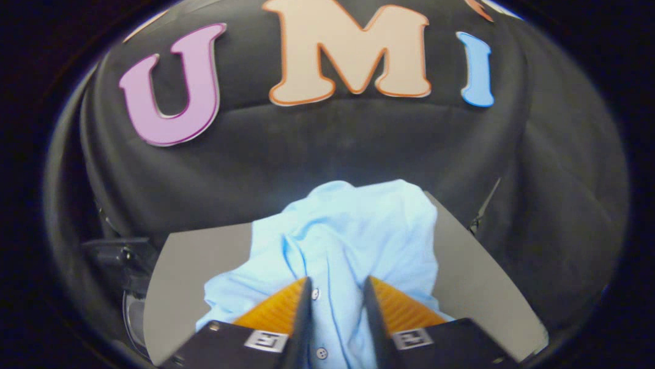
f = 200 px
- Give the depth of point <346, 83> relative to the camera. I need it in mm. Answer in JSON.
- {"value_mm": 347}
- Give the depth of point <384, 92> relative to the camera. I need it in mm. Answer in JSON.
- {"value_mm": 364}
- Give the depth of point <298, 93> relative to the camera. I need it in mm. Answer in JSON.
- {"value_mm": 353}
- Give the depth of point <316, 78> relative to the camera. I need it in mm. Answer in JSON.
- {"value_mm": 338}
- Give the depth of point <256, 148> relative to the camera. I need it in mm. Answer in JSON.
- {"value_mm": 402}
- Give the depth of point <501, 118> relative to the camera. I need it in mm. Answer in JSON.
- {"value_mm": 395}
